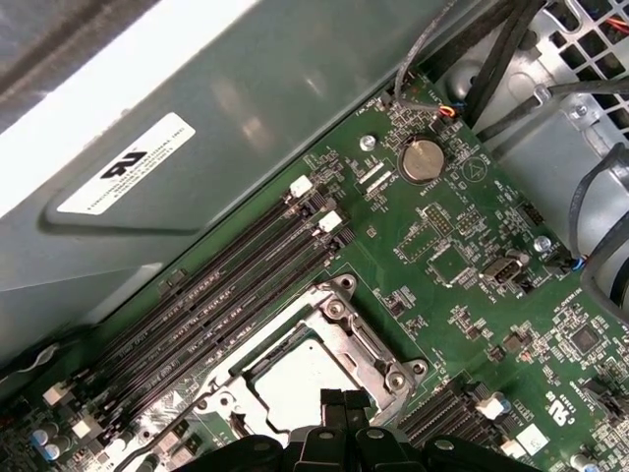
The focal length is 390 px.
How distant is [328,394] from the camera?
145mm

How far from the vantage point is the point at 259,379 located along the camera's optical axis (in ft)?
0.61

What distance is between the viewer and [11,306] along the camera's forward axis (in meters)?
0.11

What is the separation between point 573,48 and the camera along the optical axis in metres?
0.19

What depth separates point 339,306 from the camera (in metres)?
0.19

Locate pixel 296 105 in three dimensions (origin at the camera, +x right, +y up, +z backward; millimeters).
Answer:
(-6, 45, -130)

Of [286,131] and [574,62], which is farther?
[574,62]

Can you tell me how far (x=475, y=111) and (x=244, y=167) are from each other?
0.13 metres

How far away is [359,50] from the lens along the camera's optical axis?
0.13 m

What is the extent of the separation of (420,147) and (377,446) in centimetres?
13.5

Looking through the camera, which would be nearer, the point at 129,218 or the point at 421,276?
the point at 129,218

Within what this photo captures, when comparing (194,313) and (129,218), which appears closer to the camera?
(129,218)

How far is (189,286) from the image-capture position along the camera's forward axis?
19.0 cm

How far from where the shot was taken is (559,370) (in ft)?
0.64

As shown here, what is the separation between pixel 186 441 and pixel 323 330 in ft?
0.29

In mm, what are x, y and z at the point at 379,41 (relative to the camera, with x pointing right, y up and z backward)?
(23, 70, -136)

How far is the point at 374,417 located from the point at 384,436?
3.44 inches
